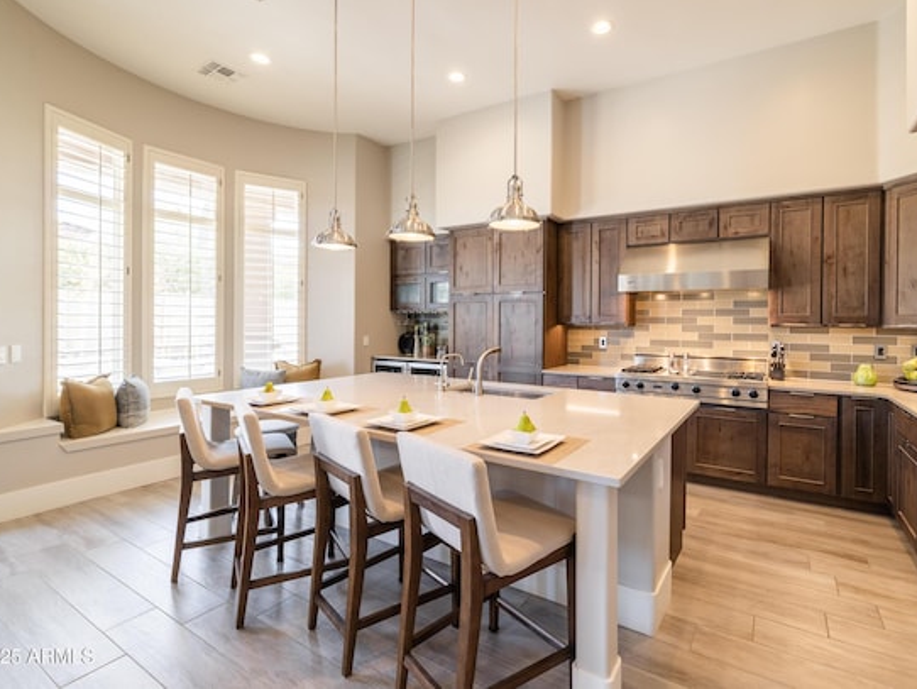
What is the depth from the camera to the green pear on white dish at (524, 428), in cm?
180.1
